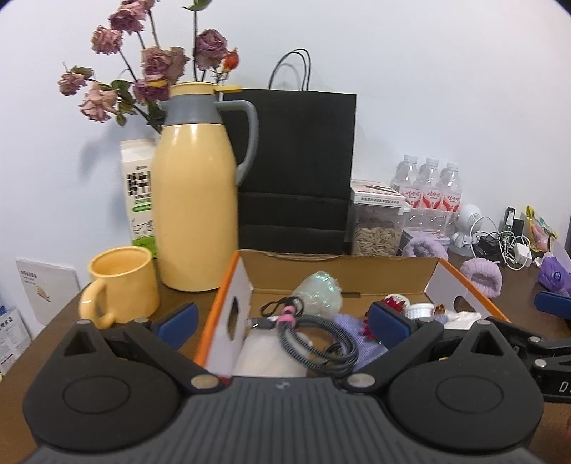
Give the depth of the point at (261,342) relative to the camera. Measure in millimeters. 246 millimeters
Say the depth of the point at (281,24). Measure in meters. 0.46 meters
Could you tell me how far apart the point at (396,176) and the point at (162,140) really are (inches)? 20 inches
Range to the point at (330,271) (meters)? 0.39 meters
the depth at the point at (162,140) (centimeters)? 34 centimeters
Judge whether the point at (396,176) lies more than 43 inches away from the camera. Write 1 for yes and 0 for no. 0
